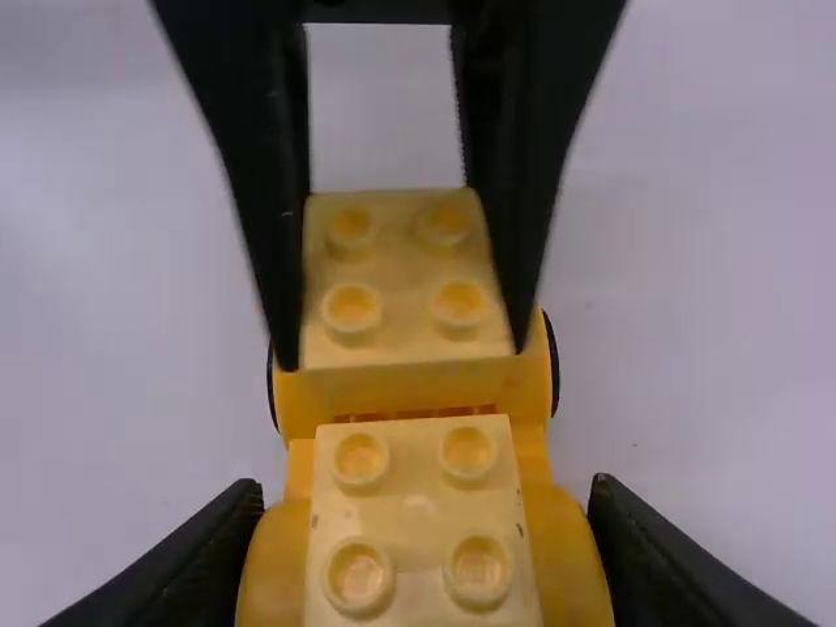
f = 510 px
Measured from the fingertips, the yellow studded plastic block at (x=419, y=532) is 1 inch away.
